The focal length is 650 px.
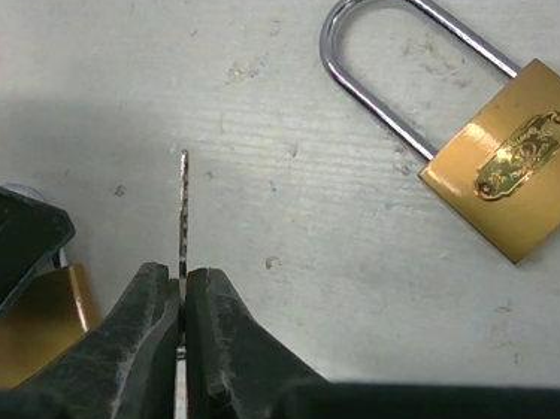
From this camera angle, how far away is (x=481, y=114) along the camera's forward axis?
9.24 inches

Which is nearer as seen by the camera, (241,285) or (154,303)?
(154,303)

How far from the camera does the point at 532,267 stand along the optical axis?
24.1 cm

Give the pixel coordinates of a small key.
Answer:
(182, 213)

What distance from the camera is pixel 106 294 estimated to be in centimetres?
28.5

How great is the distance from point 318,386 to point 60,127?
11.35 inches

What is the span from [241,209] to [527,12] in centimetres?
13.1

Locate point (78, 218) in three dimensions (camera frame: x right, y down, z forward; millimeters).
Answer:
(-94, 4, 293)

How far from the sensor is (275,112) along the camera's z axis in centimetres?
27.1

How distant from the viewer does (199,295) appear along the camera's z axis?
0.12 m

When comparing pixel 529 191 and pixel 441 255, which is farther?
pixel 441 255

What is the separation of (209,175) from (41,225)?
7.4 centimetres

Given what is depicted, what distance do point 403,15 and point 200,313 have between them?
188mm

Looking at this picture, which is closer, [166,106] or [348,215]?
[348,215]

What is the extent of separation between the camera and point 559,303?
0.24 m

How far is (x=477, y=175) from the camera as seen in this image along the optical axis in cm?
23.4

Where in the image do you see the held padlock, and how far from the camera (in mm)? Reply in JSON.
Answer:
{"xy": [36, 318], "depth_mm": 279}

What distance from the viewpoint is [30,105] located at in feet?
1.00

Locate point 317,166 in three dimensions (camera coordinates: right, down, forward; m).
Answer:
(0.014, -0.017, 0.265)
